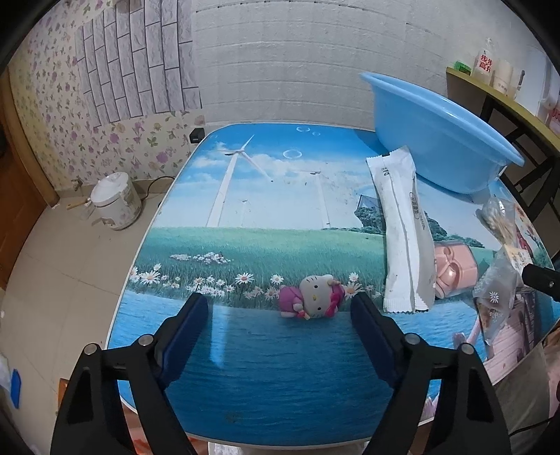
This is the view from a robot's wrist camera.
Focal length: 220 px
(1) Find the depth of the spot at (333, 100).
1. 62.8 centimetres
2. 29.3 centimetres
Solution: 1. 62.8 centimetres
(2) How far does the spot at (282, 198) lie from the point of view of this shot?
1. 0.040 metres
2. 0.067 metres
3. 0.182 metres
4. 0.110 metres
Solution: 3. 0.182 metres
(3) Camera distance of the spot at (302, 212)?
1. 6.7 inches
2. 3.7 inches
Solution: 1. 6.7 inches
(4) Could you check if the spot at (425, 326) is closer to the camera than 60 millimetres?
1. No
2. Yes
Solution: 1. No
